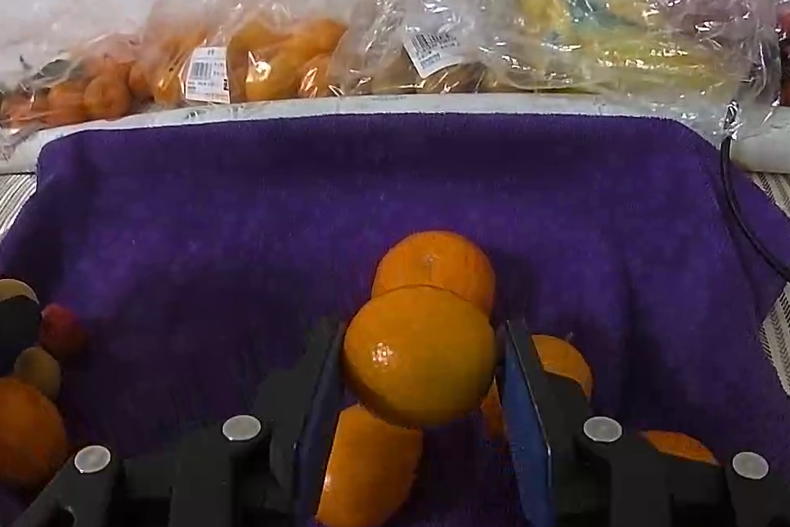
**To keep a napkin apart from the purple towel at pixel 196,249, which side of the photo, left or right, should it be placed on?**
right

**Which way, left or right, should you tell someone standing in front of the camera and facing it to turn so the purple towel at pixel 196,249 is straight ahead?**
right

